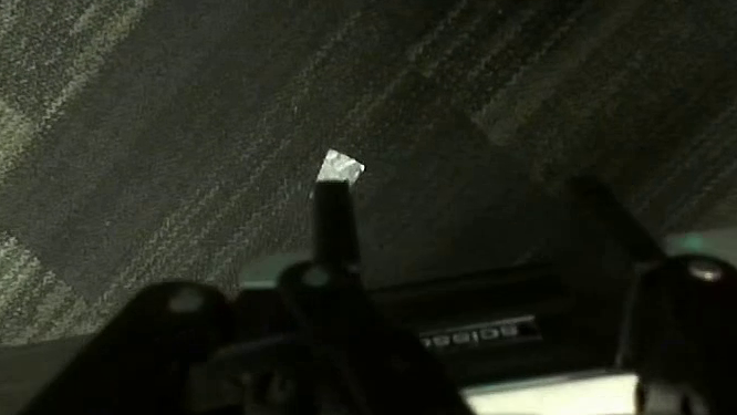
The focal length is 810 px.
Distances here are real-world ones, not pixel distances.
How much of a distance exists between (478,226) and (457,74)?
0.223m

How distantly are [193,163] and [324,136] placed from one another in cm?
20.6

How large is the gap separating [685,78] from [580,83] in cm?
13.9

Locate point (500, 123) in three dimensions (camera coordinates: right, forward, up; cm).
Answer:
(18.8, 117.0, 12.0)

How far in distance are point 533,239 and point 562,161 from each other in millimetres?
121

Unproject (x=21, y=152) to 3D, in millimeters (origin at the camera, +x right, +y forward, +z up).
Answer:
(-538, 1239, 86)

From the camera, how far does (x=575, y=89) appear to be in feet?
3.781

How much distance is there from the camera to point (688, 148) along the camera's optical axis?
1.151 m

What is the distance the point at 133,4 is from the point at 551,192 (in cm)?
66.8

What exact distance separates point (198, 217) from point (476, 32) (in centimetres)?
49.5

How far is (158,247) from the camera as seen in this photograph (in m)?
1.250

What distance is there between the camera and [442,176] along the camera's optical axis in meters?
1.192

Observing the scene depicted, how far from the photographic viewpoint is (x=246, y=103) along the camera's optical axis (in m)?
1.196

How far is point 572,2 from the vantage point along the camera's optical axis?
113.3cm

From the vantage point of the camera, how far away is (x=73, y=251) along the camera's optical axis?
1.262 m

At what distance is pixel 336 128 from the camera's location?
1.193 meters

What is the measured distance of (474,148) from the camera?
3.873 feet

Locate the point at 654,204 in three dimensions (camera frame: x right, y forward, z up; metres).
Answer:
(0.404, 1.169, 0.004)
